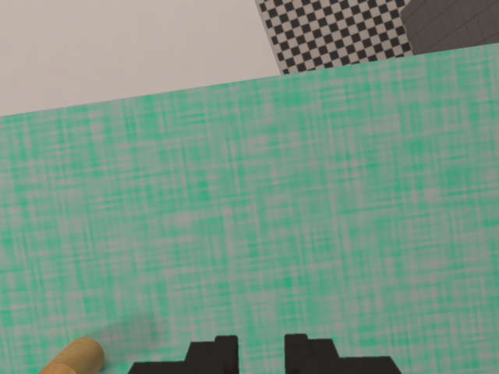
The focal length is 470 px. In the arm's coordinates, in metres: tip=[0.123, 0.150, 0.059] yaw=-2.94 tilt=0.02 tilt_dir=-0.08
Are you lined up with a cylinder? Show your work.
Cylinder: pixel (77, 358)
Going straight down, the gripper lands at: (263, 265)
Offset right in the image ≈ -0.102 m
Offset up in the image ≈ -0.043 m
Image right, in the arm's axes = (cos(yaw), sin(yaw)) = (cos(-2.94), sin(-2.94)) = (-0.980, -0.200)
Image up, in the arm's axes = (-sin(yaw), cos(yaw)) = (0.200, -0.980)
Move = offset right · image right + offset up · image up = -0.102 · (-0.980, -0.200) + (-0.043) · (0.200, -0.980) = (0.091, 0.063) m
New position = tip + move = (0.123, 0.150) + (0.091, 0.063) = (0.214, 0.213) m
Length of the move = √(0.091² + 0.063²) = 0.111 m
Lined up (within 0.02 m)? 0.111 ≥ 0.02, so no
